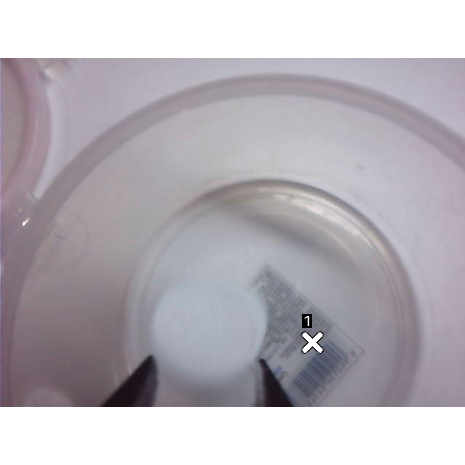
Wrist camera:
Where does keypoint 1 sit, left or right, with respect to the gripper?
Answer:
right
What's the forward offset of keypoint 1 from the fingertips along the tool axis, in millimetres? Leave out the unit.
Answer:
42
